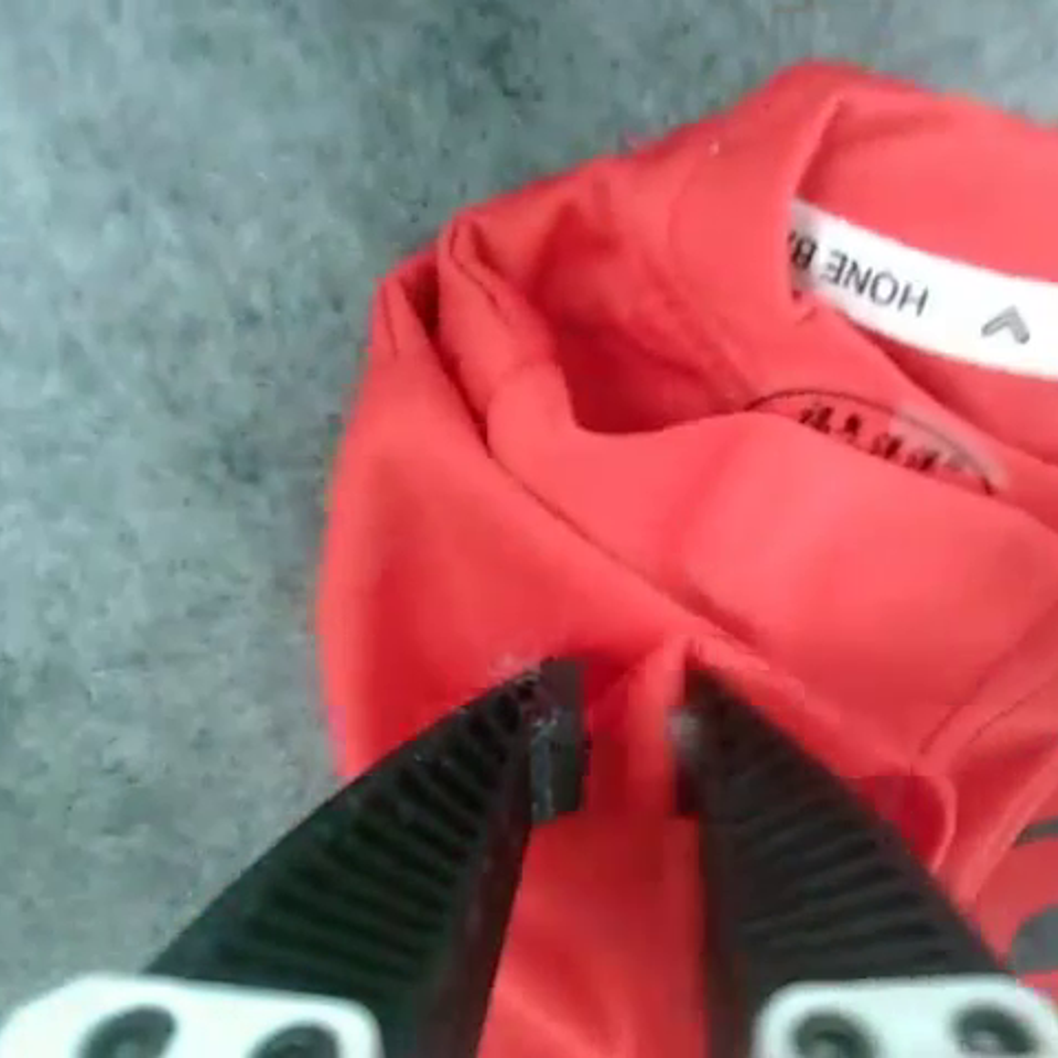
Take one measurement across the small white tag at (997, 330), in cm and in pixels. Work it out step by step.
Real size ≈ 1.2 cm
Opposite edges: (989, 367), (1010, 275)
Apparent size = √((1010 - 989)² + (367 - 275)²) = 94 px
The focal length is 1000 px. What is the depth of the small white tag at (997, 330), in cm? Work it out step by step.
Depth = focal length × real size / apparent size = 1000 × 1.2 / 94 = 12.8 cm
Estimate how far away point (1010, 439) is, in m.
0.140
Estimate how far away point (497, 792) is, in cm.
10.7
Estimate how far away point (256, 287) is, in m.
0.147
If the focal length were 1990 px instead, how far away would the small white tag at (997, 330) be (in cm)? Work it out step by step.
Depth = focal length × real size / apparent size = 1990 × 1.2 / 94 = 25.4 cm
